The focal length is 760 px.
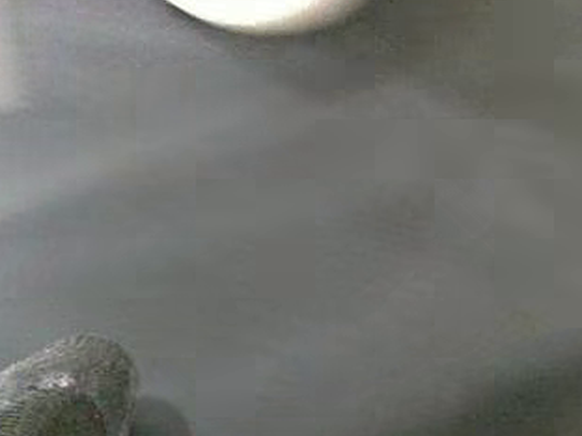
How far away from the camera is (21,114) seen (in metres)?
0.15

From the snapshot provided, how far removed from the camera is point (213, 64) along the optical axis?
0.18 metres

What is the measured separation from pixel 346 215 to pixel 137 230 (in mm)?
37

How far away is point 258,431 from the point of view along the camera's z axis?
111 mm

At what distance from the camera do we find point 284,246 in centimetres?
13.2

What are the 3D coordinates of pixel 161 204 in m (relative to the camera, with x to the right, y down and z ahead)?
(-0.023, -0.002, 0.136)

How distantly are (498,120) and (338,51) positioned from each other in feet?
0.12

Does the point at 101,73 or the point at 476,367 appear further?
the point at 101,73

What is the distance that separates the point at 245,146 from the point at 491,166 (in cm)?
4.8

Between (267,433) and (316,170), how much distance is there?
0.05 m

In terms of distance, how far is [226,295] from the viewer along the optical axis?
125 mm

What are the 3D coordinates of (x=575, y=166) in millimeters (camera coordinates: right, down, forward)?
(57, -10, 150)

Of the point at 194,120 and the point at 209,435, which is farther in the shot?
the point at 194,120

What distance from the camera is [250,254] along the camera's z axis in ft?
0.43

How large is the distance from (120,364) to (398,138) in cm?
8.0

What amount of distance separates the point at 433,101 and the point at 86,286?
79 mm

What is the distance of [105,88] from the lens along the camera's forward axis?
0.17m

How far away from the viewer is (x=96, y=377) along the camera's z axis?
85mm

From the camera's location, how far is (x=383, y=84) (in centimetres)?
15.8

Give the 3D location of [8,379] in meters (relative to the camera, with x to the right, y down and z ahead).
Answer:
(-0.030, 0.017, 0.080)
